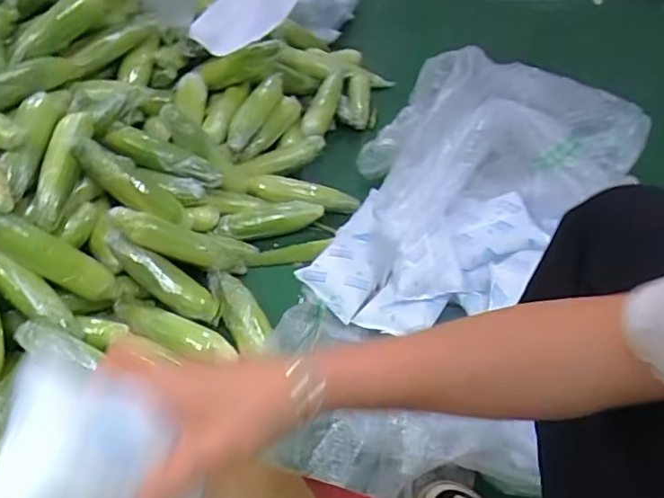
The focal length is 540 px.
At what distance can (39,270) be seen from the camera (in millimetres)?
767

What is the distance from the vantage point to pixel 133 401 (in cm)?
30.8

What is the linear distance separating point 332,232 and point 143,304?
36.8cm

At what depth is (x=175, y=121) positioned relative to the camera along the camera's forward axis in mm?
932

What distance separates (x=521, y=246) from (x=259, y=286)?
44.6cm

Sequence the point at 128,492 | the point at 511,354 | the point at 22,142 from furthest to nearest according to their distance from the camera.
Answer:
the point at 22,142 → the point at 511,354 → the point at 128,492

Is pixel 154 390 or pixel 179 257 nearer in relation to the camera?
pixel 154 390

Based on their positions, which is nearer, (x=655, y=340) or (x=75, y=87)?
(x=655, y=340)

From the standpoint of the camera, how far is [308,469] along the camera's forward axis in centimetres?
68.2

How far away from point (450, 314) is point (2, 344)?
64.1 cm

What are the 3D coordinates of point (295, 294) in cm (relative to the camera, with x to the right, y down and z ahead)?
(-6.6, 8.1, 96.2)

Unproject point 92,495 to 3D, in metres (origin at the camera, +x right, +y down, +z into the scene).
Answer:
(-0.131, 0.135, 0.288)

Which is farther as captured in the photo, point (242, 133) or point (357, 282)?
point (242, 133)

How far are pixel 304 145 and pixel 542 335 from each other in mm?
828

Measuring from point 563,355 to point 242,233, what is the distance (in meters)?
0.72

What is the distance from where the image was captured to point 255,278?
0.96m

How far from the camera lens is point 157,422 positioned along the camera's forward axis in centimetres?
30.8

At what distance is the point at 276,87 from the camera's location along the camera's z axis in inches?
44.82

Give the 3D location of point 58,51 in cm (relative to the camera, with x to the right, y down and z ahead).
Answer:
(-47.4, -34.2, 91.3)

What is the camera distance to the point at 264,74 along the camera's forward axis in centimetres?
114.6

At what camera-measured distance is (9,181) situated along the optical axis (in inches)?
30.12

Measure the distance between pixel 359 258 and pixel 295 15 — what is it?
2.502 feet

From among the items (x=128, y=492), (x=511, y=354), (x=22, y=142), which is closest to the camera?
(x=128, y=492)
